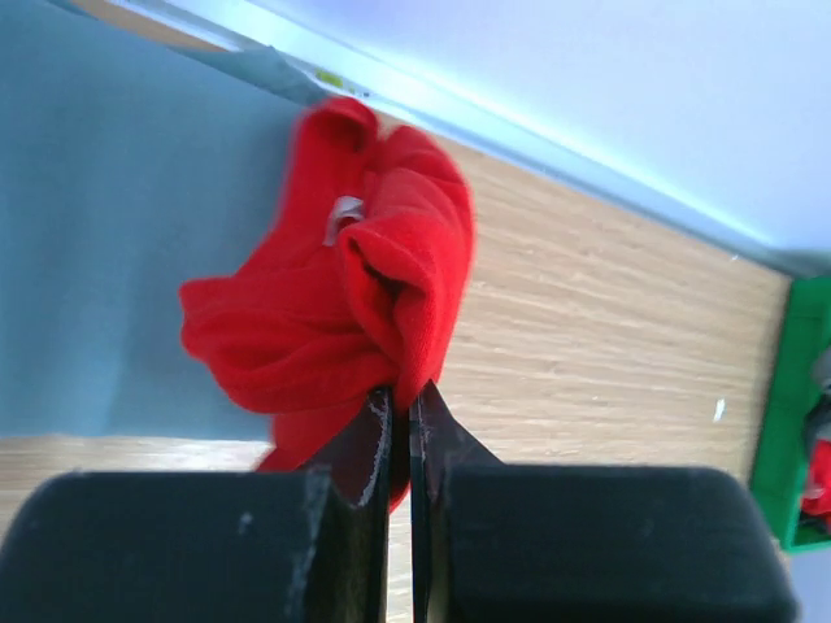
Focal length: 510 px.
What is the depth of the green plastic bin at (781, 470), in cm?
66.2
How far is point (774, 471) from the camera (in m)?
0.665
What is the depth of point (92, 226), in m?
0.249
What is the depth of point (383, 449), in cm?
8.6
